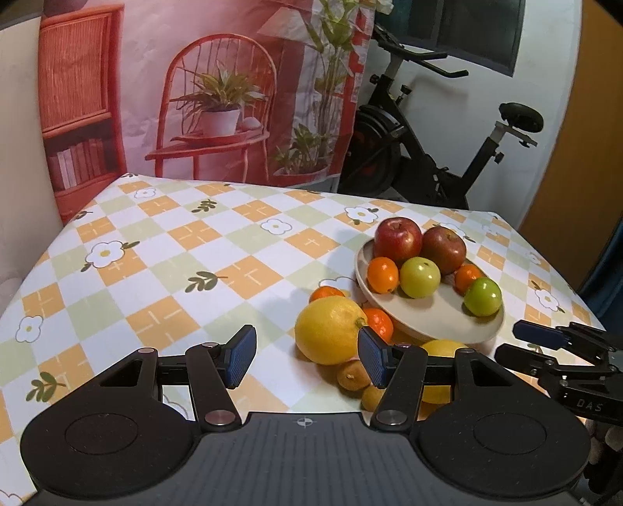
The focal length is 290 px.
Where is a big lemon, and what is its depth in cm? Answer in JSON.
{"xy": [327, 325], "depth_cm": 19.6}
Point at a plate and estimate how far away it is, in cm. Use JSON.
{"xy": [440, 315], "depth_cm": 29.4}
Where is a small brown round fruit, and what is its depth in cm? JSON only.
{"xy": [353, 378], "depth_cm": 20.0}
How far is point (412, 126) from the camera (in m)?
1.562
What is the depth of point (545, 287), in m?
0.377
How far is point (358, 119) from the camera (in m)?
1.398
